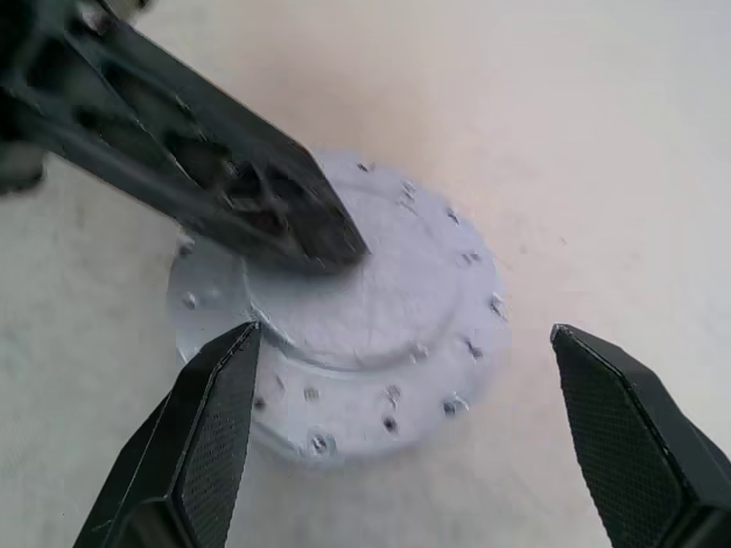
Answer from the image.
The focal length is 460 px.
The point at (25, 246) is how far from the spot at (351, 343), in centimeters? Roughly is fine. ~9 cm
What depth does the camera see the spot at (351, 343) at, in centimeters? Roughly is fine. ~11 cm
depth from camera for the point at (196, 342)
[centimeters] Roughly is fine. ~11 cm
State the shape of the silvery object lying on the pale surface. It is a round disc with a raised circular middle.
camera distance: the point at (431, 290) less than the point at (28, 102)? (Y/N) N
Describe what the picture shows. A dark tool-like part with hollowed-out sections reaches over a round silvery disc with small holes around its rim, on a pale surface between two black gripper fingers.
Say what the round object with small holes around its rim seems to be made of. Silvery metal, by the look of it.
